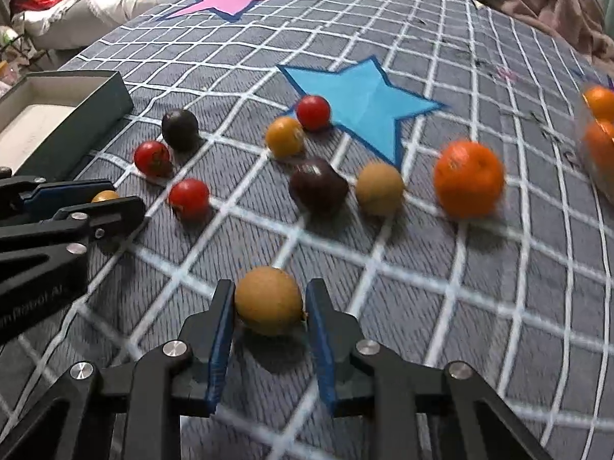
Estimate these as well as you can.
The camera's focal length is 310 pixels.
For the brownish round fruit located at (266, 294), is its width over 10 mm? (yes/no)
yes
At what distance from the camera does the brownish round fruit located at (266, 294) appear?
105 mm, roughly.
